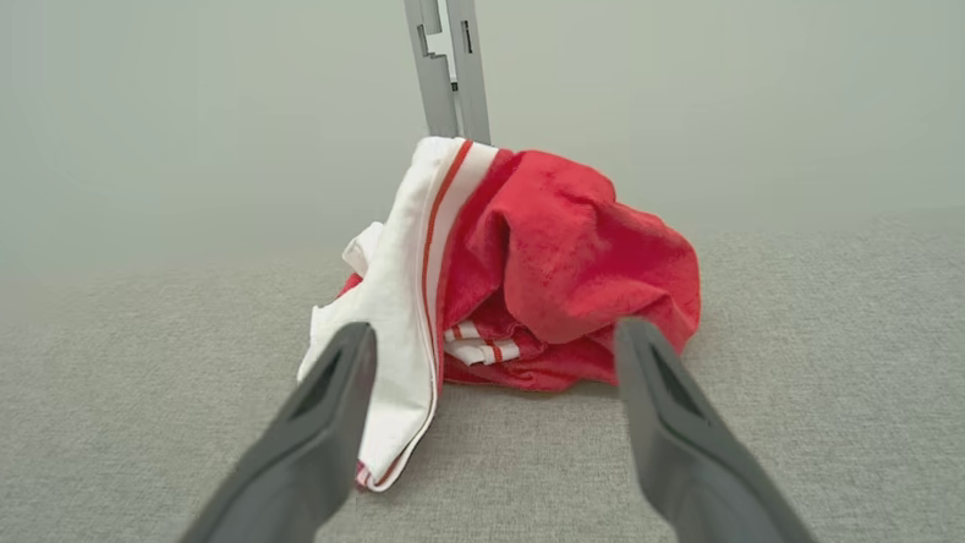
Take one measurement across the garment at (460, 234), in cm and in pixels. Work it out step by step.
Physical size ~ 12.4 cm
Endpoints: (418, 145), (533, 389)
Apparent size = sqrt((533 - 418)**2 + (389 - 145)**2) = 270 px
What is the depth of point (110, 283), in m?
0.506
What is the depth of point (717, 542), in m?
0.070
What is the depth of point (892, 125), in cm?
66.9
